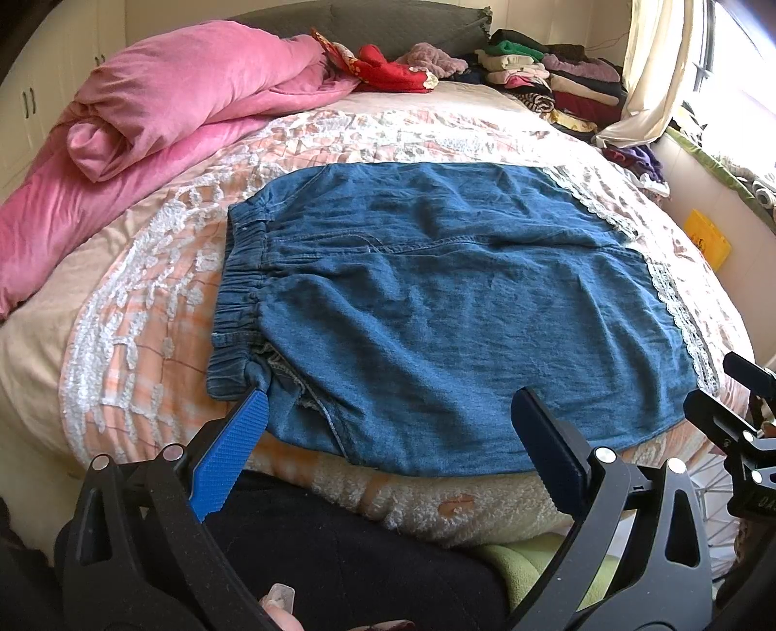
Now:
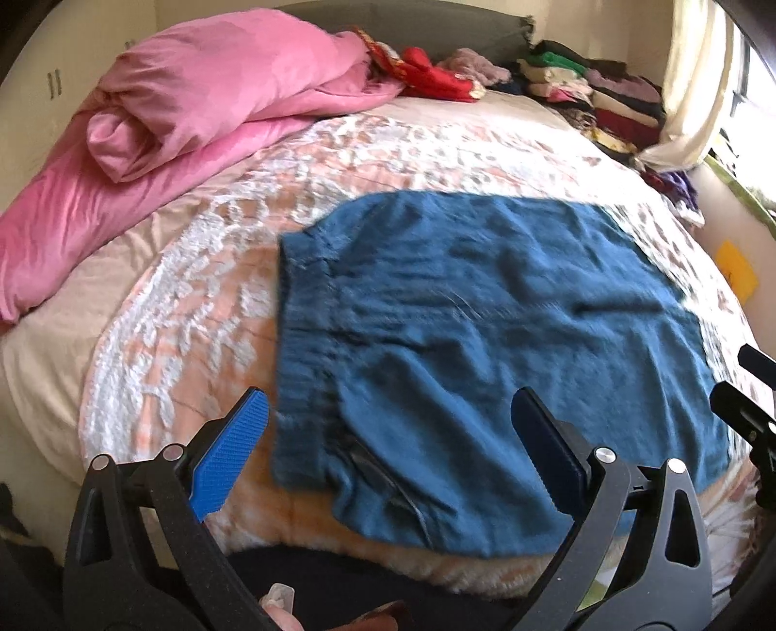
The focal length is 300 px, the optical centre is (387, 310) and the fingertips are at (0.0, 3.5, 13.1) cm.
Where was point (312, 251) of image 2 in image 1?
[253, 215]
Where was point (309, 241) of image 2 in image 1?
[251, 208]
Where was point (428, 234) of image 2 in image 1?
[350, 193]
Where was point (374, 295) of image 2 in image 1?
[299, 241]
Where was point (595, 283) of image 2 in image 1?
[514, 221]
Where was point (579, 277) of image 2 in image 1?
[496, 216]
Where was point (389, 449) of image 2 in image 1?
[299, 353]
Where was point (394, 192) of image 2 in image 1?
[326, 165]
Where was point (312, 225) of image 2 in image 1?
[253, 195]
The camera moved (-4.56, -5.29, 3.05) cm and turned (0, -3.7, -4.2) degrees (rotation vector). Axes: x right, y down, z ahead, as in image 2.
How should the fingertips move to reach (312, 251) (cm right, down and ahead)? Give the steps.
Match in image 1: (253, 215)
Lens distortion: too large to triangulate
Estimated depth ~ 24.2 cm
Right of the camera ~ -6.2 cm
Down from the camera ~ -4.9 cm
From the fingertips = (right, down, depth) - fingertips = (-6.2, -4.9, 24.2) - (0.0, 3.5, 13.1) = (-6.2, -8.4, 11.1) cm
Between the fingers? no
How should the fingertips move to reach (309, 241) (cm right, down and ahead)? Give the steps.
Match in image 1: (251, 208)
Lens distortion: too large to triangulate
Estimated depth ~ 24.5 cm
Right of the camera ~ -6.6 cm
Down from the camera ~ -5.9 cm
From the fingertips = (right, down, depth) - fingertips = (-6.6, -5.9, 24.5) - (0.0, 3.5, 13.1) = (-6.6, -9.4, 11.4) cm
Between the fingers? no
